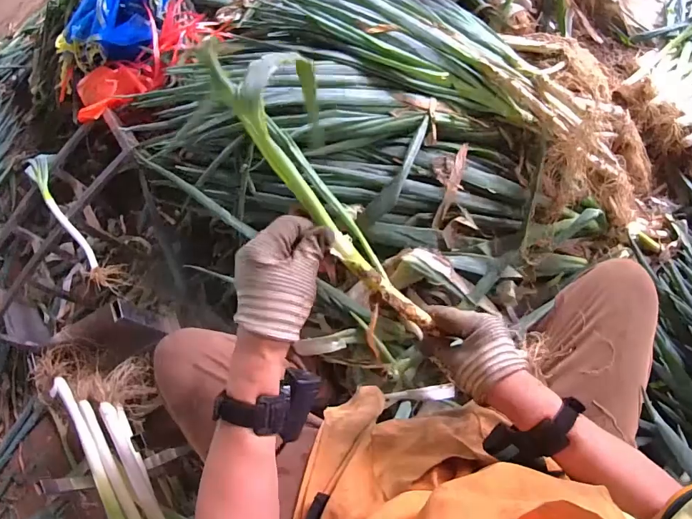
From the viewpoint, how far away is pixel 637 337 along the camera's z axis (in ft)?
1.51

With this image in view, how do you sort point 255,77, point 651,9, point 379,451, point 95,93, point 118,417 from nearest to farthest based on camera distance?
point 255,77
point 379,451
point 118,417
point 95,93
point 651,9

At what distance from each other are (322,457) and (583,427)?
0.928 ft

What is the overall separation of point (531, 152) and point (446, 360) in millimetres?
539

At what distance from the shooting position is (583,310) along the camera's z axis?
51.3 cm

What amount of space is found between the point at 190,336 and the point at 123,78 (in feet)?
2.65

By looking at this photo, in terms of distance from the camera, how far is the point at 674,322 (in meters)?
0.67

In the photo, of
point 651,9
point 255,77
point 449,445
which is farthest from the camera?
point 651,9

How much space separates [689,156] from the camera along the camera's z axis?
34.70 inches

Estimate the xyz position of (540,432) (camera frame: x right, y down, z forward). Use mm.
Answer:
(173, 165, 356)

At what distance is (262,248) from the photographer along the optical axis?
364mm

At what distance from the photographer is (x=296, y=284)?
36.2 centimetres

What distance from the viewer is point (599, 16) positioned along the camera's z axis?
3.641ft

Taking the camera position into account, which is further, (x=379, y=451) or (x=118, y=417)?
(x=118, y=417)

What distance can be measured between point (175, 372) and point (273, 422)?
0.709ft

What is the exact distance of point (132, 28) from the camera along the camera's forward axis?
966 millimetres

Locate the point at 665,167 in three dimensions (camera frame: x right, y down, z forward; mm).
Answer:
(857, -231, 943)

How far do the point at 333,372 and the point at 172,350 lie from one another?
446mm

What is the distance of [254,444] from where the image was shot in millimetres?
345

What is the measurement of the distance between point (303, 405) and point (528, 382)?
209mm

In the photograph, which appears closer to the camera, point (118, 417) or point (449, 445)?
point (449, 445)

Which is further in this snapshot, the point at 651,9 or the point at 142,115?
the point at 651,9

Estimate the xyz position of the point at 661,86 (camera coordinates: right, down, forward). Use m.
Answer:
(0.880, -0.471, 0.932)
